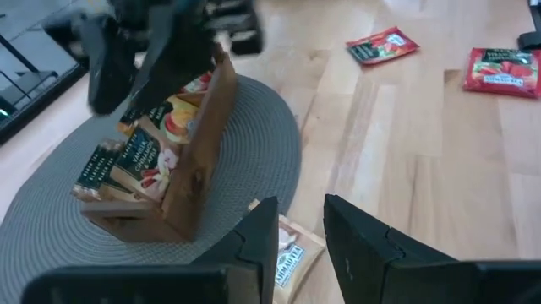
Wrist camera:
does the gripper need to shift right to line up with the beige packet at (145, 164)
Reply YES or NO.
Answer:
NO.
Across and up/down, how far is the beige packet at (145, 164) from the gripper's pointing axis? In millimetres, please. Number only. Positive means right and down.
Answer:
[-128, 39]
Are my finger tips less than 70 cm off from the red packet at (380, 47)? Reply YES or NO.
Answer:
YES.
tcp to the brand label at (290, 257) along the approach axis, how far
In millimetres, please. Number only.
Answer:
87
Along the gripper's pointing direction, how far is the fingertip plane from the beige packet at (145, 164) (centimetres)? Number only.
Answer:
13.6
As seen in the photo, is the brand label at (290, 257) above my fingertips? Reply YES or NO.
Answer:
NO.
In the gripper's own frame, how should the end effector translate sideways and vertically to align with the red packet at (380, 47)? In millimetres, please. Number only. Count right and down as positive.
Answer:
[133, -66]
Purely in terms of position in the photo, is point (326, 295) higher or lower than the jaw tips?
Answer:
Lower.
